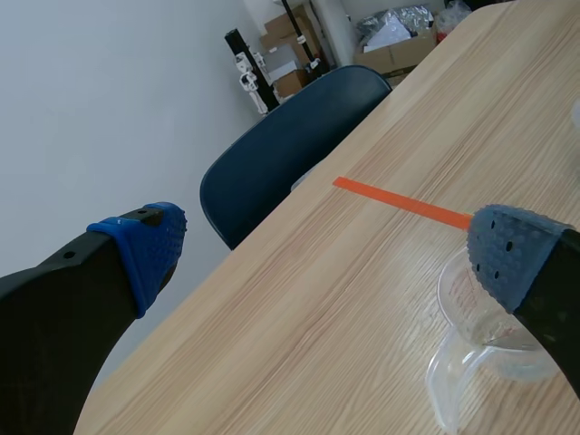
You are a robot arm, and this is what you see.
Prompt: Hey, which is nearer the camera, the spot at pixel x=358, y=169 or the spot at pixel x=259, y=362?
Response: the spot at pixel x=259, y=362

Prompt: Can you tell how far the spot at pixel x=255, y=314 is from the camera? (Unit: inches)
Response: about 18 inches

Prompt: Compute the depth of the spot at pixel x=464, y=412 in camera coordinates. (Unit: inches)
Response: about 11 inches

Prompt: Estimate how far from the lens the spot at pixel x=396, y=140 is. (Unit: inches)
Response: about 22 inches

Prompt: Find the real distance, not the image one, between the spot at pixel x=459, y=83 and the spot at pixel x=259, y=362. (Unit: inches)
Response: about 21 inches

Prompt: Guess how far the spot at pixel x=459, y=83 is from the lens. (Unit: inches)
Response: about 23 inches

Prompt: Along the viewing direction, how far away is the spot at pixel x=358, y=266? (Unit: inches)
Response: about 17 inches

